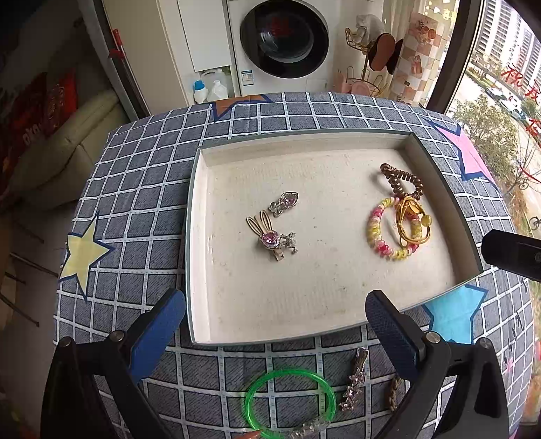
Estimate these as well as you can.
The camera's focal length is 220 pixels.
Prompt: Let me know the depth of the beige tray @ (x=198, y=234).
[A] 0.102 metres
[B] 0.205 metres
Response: [B] 0.205 metres

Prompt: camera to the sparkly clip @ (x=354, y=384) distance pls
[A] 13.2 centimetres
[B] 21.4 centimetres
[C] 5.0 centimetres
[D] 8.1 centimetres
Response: [A] 13.2 centimetres

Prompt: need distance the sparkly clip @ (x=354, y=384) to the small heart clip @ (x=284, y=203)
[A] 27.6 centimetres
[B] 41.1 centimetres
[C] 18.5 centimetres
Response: [C] 18.5 centimetres

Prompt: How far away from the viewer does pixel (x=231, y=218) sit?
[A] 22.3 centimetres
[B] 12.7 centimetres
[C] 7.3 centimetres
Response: [A] 22.3 centimetres

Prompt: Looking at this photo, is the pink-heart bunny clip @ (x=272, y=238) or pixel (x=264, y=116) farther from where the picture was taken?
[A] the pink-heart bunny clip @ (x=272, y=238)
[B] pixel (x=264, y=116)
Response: [B] pixel (x=264, y=116)

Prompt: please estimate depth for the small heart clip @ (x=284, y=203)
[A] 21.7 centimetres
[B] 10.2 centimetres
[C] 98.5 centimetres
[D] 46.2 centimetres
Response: [A] 21.7 centimetres

